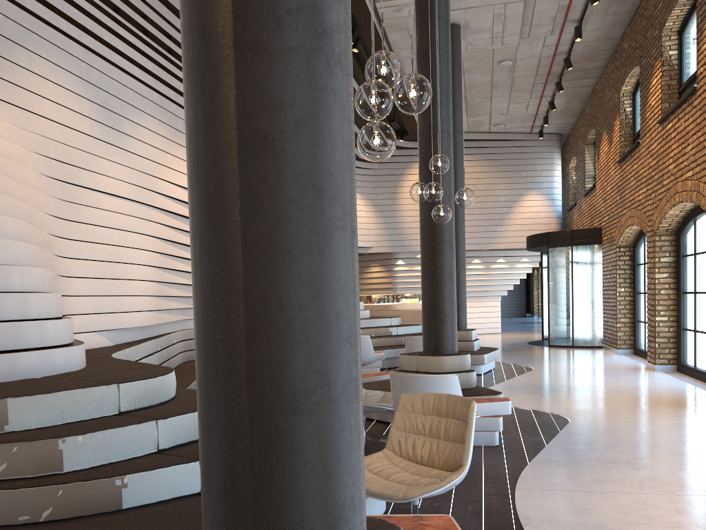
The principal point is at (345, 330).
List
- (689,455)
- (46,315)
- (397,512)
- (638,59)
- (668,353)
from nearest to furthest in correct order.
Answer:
1. (397,512)
2. (46,315)
3. (689,455)
4. (668,353)
5. (638,59)

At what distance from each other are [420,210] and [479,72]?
8.27 metres

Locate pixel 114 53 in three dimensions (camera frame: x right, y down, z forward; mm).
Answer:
(-2513, -3003, 6588)

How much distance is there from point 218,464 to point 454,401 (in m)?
2.38

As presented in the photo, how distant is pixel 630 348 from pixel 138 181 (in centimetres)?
1017

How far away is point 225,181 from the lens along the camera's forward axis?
1207mm

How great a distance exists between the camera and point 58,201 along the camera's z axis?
18.4ft

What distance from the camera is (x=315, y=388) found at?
1236mm

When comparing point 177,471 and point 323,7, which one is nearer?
point 323,7

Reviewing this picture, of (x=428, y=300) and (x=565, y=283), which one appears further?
(x=565, y=283)

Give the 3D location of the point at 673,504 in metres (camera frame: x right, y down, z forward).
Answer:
(2.02, 1.07, 3.76)

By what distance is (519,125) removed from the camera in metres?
17.5

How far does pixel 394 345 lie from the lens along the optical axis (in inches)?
470

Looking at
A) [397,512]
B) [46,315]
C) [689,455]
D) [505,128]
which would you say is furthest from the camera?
[505,128]

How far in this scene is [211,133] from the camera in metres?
1.22

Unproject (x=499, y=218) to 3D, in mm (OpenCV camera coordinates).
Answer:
(4694, -3433, 18580)

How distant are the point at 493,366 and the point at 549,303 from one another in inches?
188

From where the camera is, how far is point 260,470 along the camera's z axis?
1.22m

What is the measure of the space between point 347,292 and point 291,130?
1.14 ft

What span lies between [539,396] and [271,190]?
7.20 metres

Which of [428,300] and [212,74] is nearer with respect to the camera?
[212,74]

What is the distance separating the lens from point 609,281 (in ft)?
43.2

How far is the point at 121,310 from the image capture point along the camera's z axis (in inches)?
261
